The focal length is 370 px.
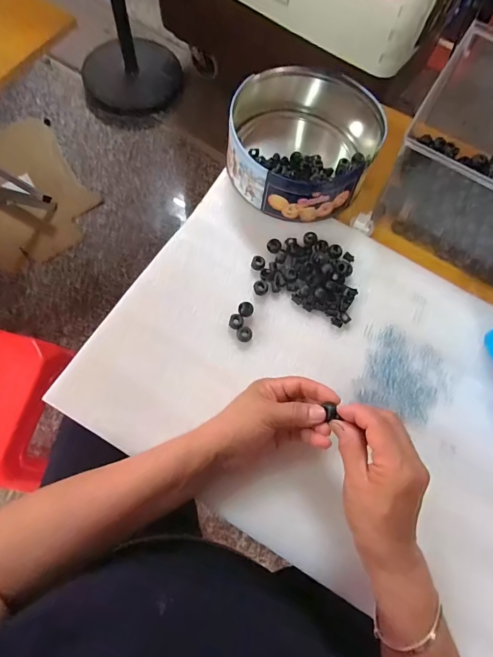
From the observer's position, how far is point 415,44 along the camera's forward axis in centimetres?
81.7

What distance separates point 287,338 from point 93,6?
2.10m

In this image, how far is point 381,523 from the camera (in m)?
0.29

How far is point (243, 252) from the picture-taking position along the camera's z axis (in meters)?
0.47

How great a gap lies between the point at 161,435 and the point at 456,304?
383mm

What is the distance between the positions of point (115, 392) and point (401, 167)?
46.4 centimetres

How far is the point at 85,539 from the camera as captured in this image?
12.23 inches

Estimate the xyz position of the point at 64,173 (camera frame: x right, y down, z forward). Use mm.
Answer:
(-545, -466, 1121)

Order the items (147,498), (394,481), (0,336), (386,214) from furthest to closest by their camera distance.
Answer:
(0,336)
(386,214)
(147,498)
(394,481)

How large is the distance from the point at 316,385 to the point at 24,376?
1.697 feet

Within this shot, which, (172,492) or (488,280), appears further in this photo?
(488,280)

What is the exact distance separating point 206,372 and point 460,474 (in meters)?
0.30

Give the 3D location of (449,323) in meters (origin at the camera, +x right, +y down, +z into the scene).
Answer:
(0.245, -0.006, 0.453)

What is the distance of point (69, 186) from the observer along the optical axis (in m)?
1.09

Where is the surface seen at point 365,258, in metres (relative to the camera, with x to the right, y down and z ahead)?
(0.151, -0.089, 0.474)

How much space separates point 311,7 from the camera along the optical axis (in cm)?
81.2

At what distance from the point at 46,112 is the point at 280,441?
1.33 m

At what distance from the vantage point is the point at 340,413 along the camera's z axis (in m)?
0.34

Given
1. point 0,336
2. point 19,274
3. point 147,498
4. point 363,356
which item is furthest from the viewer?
point 19,274

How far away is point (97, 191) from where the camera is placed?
1.11 meters

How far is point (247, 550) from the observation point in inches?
31.98

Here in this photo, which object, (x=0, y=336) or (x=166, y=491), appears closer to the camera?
(x=166, y=491)

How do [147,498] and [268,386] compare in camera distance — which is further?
[268,386]
